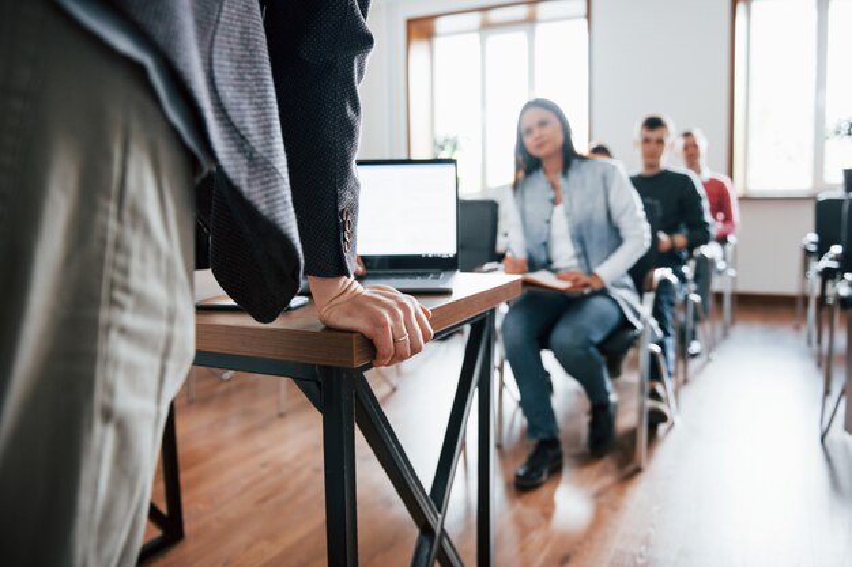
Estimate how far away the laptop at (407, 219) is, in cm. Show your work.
Edges: (411, 160), (411, 295)
Actual span ≈ 29.8 cm
Span in pixels = 295 − 160 = 135 px
Focal length ≈ 740 px
Depth = focal length × actual span / span in pixels = 740 × 29.8 / 135 = 163.3 cm
